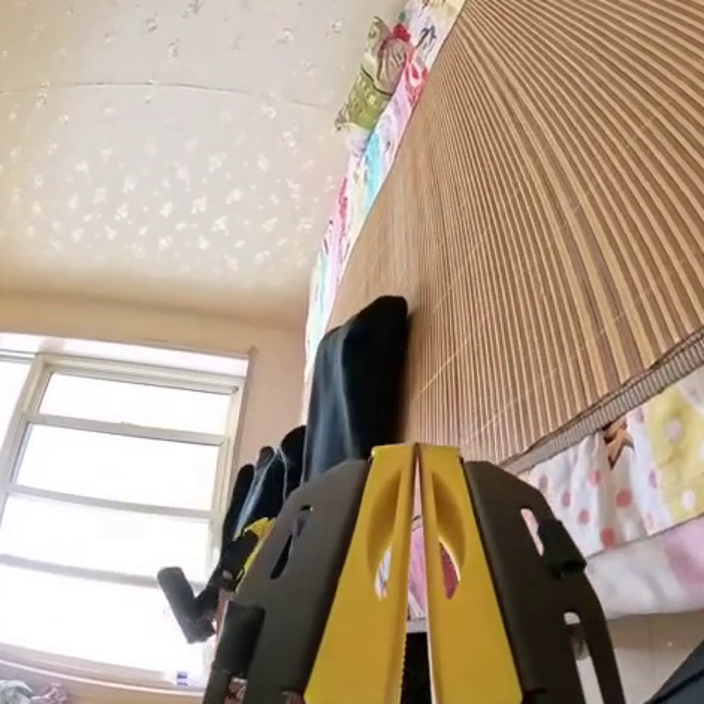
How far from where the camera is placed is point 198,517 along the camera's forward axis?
1.942m

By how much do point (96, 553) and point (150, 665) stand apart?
2.007 feet

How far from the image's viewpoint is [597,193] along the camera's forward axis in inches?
8.80

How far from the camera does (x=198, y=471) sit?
2118 mm

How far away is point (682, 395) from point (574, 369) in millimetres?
75

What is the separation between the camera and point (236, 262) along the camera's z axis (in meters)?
2.186

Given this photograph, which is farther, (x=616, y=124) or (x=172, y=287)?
(x=172, y=287)

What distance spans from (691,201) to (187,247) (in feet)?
7.349

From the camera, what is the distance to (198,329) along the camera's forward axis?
7.783ft

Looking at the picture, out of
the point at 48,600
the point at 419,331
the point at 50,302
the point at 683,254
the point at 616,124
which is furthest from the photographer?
the point at 50,302

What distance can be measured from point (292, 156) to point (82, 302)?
1.509 metres

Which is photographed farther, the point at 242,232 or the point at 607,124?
the point at 242,232

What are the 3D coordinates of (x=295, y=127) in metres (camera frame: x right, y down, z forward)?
(-0.240, -0.905, 1.604)

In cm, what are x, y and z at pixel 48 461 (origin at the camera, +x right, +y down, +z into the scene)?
(-166.4, 47.9, 191.4)

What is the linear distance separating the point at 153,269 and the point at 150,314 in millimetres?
277

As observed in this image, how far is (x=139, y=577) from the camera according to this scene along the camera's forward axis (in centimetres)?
171.2

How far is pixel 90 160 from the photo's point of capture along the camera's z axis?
5.438 ft

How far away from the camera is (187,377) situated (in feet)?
7.815

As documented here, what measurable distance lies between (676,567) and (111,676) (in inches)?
88.06

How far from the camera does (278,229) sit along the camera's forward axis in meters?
2.018

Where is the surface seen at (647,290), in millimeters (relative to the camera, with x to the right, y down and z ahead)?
(138, -37, 170)

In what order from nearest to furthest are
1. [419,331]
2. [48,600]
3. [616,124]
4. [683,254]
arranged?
[683,254], [616,124], [419,331], [48,600]

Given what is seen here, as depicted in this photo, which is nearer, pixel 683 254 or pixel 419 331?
pixel 683 254
